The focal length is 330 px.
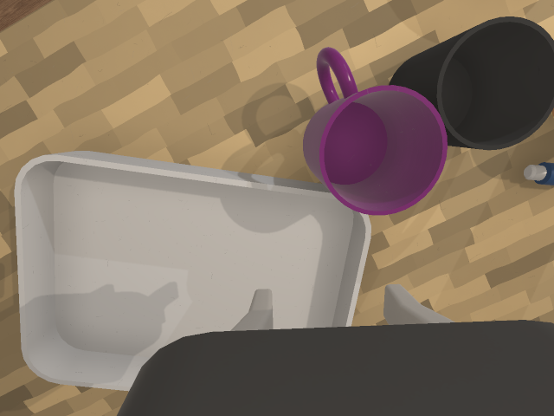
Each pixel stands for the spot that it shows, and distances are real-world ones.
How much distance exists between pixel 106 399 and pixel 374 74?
1.441ft

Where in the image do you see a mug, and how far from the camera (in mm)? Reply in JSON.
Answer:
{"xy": [373, 142], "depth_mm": 304}

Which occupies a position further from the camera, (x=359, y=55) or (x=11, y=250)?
(x=11, y=250)

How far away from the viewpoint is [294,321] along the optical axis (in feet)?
1.141

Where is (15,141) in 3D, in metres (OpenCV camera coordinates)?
(-0.238, -0.060, 0.300)

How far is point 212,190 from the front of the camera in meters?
0.312

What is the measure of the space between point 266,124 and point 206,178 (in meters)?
0.078

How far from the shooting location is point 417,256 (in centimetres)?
33.7

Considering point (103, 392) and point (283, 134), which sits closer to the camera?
point (283, 134)

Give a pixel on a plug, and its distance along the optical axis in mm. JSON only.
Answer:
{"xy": [540, 173], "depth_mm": 301}

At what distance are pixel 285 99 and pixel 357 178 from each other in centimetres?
9.8

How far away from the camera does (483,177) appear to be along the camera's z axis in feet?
1.045

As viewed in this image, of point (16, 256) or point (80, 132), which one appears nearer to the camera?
point (80, 132)

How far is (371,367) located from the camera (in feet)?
0.220

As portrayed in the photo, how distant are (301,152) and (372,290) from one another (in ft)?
0.531

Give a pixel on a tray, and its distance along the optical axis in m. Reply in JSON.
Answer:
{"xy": [169, 259], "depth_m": 0.328}

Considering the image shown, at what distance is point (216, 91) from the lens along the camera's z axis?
11.57 inches

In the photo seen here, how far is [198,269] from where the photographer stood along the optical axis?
13.04 inches

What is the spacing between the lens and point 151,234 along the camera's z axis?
321 millimetres

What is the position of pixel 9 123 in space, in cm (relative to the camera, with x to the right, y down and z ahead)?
(-24.0, -7.6, 29.6)
